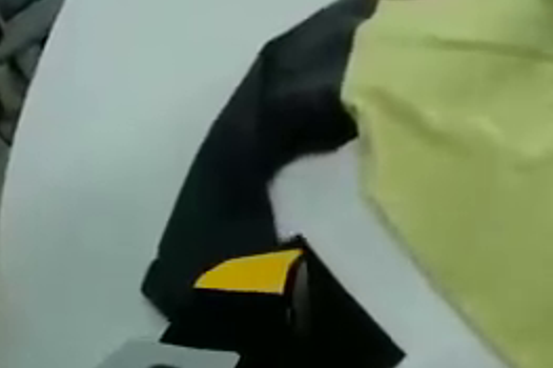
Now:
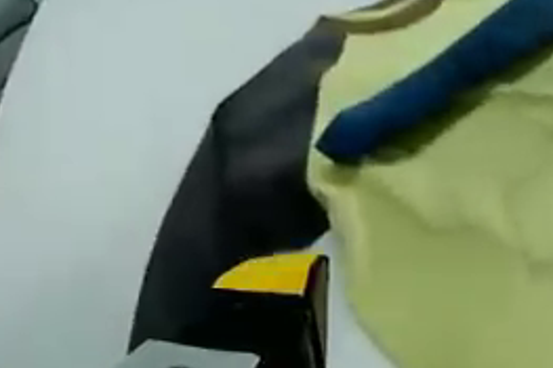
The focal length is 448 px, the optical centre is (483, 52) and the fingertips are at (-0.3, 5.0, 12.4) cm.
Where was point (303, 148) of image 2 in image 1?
[338, 79]
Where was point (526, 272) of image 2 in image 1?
[520, 178]
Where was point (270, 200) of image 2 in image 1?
[308, 112]
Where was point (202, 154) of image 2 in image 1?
[251, 78]
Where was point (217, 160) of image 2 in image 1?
[264, 82]
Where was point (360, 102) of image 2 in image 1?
[389, 48]
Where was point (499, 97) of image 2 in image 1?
[509, 51]
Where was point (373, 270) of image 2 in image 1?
[390, 166]
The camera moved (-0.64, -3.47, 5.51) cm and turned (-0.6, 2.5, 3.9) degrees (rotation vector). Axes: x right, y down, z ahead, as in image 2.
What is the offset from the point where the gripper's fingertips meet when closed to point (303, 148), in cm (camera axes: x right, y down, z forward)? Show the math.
Same point in image 1: (338, 79)
Lens distortion: too large to triangulate
Depth by eye ≈ 25.3 cm
Right of the camera ≈ -10.9 cm
Down from the camera ≈ 5.8 cm
From the fingertips = (right, down, depth) − fingertips = (-10.9, 5.8, 25.3) − (-0.3, 5.0, 12.4) = (-10.6, 0.8, 12.9) cm
If I closed now, would that point be between the fingertips? no
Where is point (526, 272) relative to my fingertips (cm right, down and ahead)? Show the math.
Same point in image 1: (520, 178)
Lens distortion: too large to triangulate
Depth by eye ≈ 18.6 cm
Right of the camera ≈ 2.0 cm
Down from the camera ≈ 10.0 cm
From the fingertips = (right, down, depth) − fingertips = (2.0, 10.0, 18.6) − (-0.3, 5.0, 12.4) = (2.3, 5.0, 6.2) cm
If I closed now, would that point be between the fingertips? no
